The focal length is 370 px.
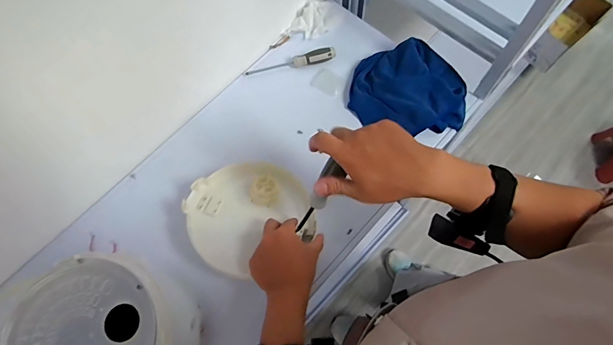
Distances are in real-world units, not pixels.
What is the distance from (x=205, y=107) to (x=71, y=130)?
0.247 metres

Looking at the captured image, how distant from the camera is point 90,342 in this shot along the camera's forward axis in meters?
0.438

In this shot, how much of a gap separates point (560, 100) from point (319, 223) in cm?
174.5

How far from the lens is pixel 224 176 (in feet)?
2.157

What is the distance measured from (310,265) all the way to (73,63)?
21.05 inches

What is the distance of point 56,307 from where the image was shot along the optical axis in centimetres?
45.7

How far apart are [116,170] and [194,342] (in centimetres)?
37.0

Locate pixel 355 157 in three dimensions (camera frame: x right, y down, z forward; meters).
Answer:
(0.055, -0.017, 0.420)

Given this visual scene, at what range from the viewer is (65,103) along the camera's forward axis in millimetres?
654

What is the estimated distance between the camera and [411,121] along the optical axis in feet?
2.296

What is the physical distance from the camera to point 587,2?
164.1 centimetres

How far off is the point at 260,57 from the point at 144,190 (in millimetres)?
363

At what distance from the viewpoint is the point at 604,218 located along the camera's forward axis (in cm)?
37.7

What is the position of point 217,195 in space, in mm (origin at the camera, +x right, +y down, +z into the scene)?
(-153, 39, 645)

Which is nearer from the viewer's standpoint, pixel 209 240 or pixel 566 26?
pixel 209 240

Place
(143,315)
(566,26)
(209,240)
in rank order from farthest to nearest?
1. (566,26)
2. (209,240)
3. (143,315)

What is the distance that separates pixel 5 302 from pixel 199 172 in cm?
37.3

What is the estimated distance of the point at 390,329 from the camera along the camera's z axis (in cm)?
40.2

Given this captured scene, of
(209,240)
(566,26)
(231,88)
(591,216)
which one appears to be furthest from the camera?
(566,26)

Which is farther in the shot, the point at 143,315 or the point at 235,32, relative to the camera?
the point at 235,32

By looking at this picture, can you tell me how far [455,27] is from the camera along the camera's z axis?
0.687 metres

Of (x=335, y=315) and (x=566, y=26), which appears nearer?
(x=335, y=315)

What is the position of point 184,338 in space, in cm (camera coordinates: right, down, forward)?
(-16.3, 22.1, 49.9)
